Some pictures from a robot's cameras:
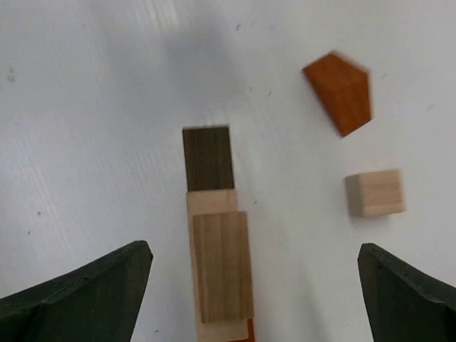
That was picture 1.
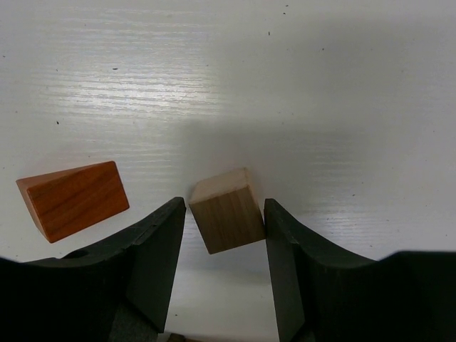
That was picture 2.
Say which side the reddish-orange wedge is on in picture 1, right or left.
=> Right
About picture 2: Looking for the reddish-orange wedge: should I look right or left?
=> Left
